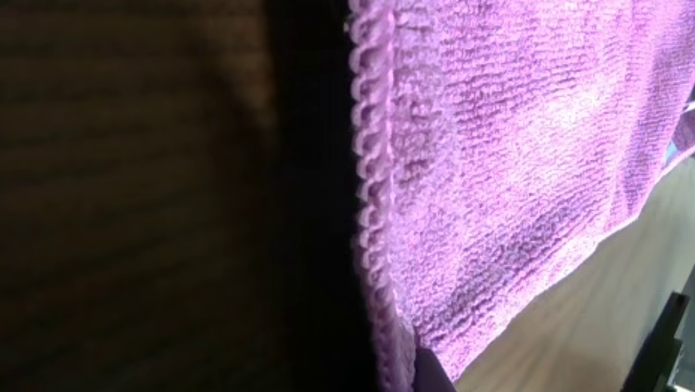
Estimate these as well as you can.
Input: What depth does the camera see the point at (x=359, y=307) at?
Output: about 3.5in
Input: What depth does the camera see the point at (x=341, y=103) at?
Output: about 2.9in
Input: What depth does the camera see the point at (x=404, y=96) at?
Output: about 3.1in
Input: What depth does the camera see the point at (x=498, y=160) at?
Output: about 4.3in
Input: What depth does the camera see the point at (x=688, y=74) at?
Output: about 8.1in
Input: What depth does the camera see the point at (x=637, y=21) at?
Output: about 6.2in
